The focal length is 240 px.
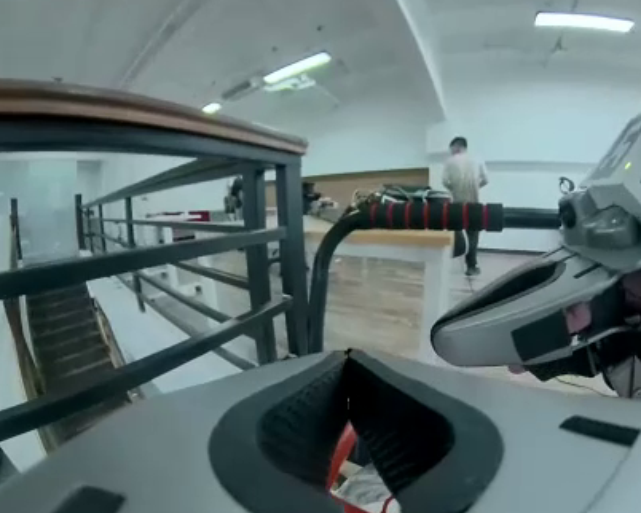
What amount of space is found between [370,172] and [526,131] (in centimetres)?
274.0

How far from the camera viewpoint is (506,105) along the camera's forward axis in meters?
2.691

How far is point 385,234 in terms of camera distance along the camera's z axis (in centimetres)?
65.6

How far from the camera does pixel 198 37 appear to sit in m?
2.595

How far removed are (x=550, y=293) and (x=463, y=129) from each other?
13.988 ft

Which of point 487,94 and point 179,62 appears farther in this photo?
point 179,62

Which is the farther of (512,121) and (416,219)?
(512,121)

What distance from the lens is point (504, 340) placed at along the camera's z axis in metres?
0.110

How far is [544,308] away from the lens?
0.312 ft

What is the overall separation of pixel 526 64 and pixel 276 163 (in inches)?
180.26

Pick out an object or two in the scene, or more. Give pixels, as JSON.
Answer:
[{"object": "red handle", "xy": [342, 458]}]

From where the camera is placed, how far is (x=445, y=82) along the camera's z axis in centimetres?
308.5

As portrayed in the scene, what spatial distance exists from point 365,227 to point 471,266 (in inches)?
114.86

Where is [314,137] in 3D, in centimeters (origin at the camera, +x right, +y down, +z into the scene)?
(-14.1, -246.8, 469.7)

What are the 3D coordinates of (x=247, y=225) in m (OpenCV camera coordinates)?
(-0.212, -0.088, 0.694)

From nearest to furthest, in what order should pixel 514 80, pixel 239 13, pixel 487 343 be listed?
pixel 487 343
pixel 239 13
pixel 514 80

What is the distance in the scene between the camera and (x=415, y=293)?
6.952ft

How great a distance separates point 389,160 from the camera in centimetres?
400.6
